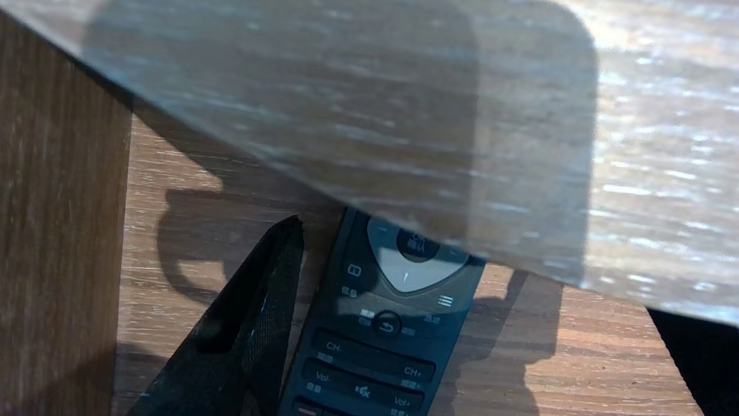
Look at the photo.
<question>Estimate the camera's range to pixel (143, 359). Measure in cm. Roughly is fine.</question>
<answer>Around 14 centimeters</answer>
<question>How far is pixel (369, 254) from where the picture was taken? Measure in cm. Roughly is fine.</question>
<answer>Around 12 centimeters</answer>
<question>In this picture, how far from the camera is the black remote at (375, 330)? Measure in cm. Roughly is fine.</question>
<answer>Around 12 centimeters</answer>
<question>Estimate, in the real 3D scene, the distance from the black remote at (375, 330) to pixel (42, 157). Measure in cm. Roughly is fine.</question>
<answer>Around 10 centimeters</answer>
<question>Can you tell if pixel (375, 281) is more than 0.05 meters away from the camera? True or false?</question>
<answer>True</answer>
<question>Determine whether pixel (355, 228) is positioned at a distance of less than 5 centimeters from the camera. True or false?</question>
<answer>False</answer>
